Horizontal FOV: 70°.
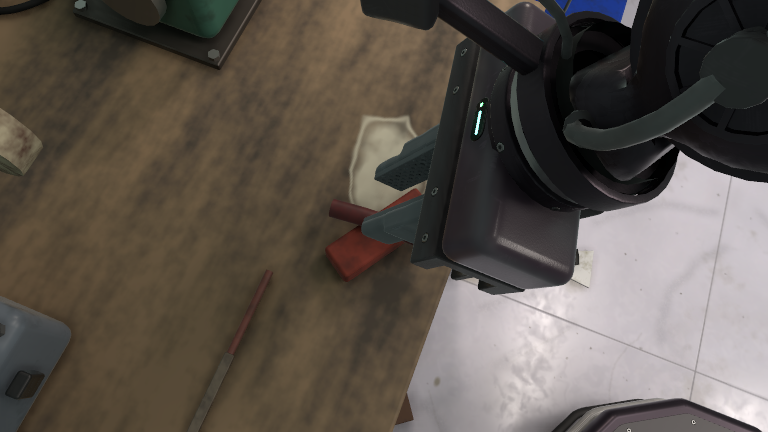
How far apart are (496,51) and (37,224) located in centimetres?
38.6

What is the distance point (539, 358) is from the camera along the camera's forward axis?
4.019ft

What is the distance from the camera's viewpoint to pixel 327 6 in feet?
1.62

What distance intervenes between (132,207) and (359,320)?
195 millimetres

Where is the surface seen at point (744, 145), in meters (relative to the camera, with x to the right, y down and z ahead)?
(0.087, -0.017, 0.132)

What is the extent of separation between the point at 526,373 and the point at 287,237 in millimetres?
944

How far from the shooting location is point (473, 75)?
238mm

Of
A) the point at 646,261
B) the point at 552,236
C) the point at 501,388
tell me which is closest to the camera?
the point at 552,236

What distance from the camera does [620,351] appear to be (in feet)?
4.06

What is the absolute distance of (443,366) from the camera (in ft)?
3.97

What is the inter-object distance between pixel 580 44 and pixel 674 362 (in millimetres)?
1259

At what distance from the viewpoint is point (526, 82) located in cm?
17.8

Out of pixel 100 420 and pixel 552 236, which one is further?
pixel 100 420

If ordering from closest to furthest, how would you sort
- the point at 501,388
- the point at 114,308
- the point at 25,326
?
1. the point at 25,326
2. the point at 114,308
3. the point at 501,388

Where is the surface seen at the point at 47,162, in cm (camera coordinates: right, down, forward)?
(-26.5, -4.2, 43.1)

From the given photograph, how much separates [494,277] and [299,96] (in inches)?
11.73

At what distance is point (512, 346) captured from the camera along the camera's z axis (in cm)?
123.1

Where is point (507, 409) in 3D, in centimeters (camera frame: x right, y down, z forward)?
(26.7, 41.9, 118.5)

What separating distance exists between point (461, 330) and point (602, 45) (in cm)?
109.1

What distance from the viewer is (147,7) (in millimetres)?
420

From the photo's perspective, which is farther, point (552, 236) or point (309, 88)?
point (309, 88)

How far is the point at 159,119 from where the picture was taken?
0.45m

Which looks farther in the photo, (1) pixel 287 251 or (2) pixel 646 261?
(2) pixel 646 261
